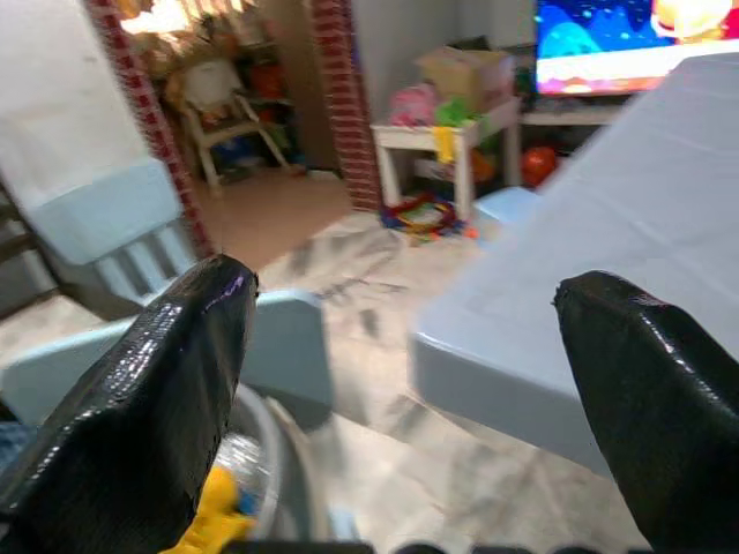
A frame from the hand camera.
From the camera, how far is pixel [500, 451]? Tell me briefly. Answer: In camera coordinates, pixel [500, 451] has a depth of 102.2 centimetres.
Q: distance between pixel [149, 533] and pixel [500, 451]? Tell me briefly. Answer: Straight-line distance, pixel [149, 533] to pixel [500, 451]: 107.1 centimetres.
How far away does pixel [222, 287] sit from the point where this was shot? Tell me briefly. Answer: From where the picture was taken, pixel [222, 287] is about 8.2 centimetres away.
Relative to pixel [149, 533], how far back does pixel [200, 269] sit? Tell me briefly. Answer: The additional distance from the camera to pixel [200, 269], beyond pixel [149, 533], is 2.1 centimetres.
